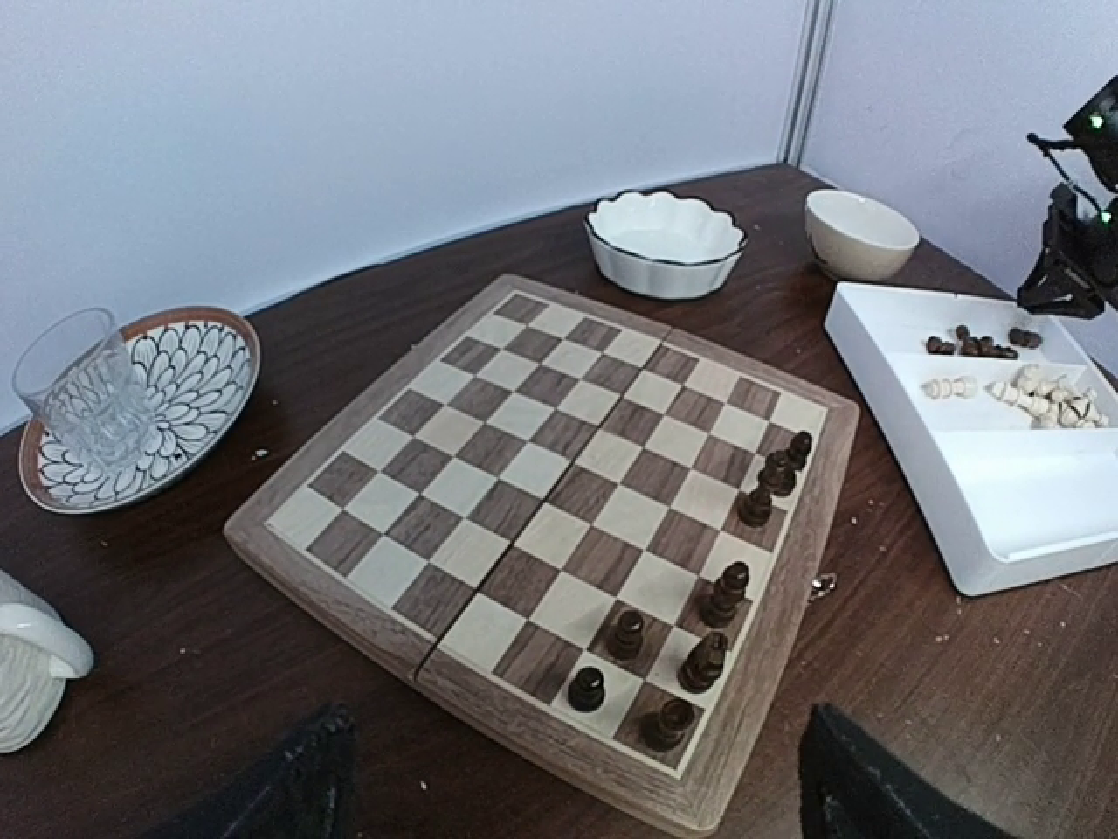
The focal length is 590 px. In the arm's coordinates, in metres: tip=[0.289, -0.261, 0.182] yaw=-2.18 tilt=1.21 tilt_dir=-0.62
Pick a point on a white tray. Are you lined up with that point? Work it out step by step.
White tray: at (1015, 497)
Going straight down, the gripper lands at: (568, 838)
Gap right in the image ≈ 0.318 m
Gap up in the image ≈ 0.183 m
Image right, in the arm's axes = (cos(yaw), sin(yaw)) = (cos(-2.18), sin(-2.18)) = (-0.572, -0.820)
Image up, in the arm's axes = (-sin(yaw), cos(yaw)) = (0.820, -0.572)
Move = gap right · image right + gap up · image up = 0.318 · (-0.572, -0.820) + 0.183 · (0.820, -0.572) = (-0.032, -0.365) m
Goal = tip + move = (0.289, -0.261) + (-0.032, -0.365) = (0.257, -0.626) m
Distance to move = √((-0.032)² + (-0.365)²) = 0.366 m
Lined up (within 0.02 m)? 0.366 ≥ 0.02, so no
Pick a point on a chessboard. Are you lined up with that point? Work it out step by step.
Chessboard: at (537, 481)
Going straight down, the gripper lands at: (568, 838)
Gap right in the image ≈ -0.020 m
Gap up in the image ≈ 0.177 m
Image right, in the arm's axes = (cos(yaw), sin(yaw)) = (cos(-2.18), sin(-2.18)) = (-0.572, -0.820)
Image up, in the arm's axes = (-sin(yaw), cos(yaw)) = (0.820, -0.572)
Move = gap right · image right + gap up · image up = -0.020 · (-0.572, -0.820) + 0.177 · (0.820, -0.572) = (0.157, -0.085) m
Goal = tip + move = (0.289, -0.261) + (0.157, -0.085) = (0.446, -0.346) m
Distance to move = √(0.157² + (-0.085)²) = 0.179 m
Lined up (within 0.02 m)? 0.179 ≥ 0.02, so no
